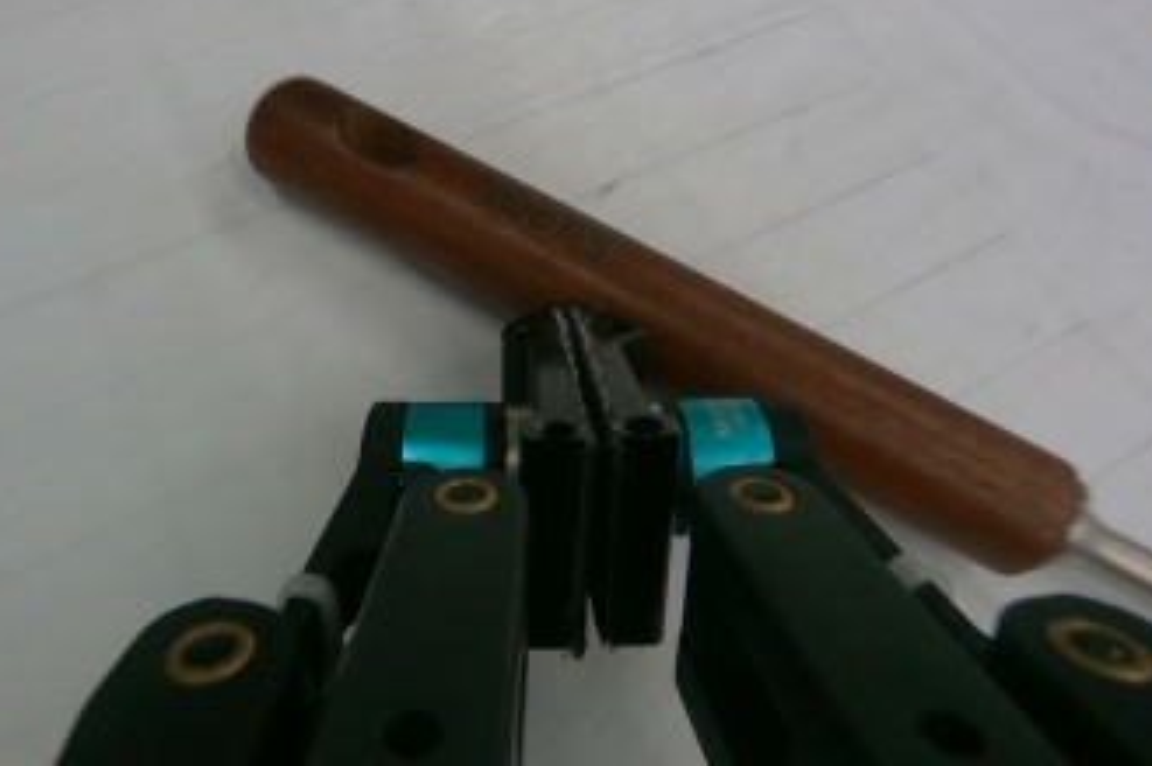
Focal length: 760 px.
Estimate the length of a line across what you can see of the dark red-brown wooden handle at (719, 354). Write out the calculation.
Real span ~ 15.7 cm
Endpoints: (252, 116), (1066, 532)
Apparent span = sqrt((1066 - 252)**2 + (532 - 116)**2) = 914 px
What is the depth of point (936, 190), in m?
0.169
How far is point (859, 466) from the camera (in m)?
0.125
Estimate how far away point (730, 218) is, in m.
0.163
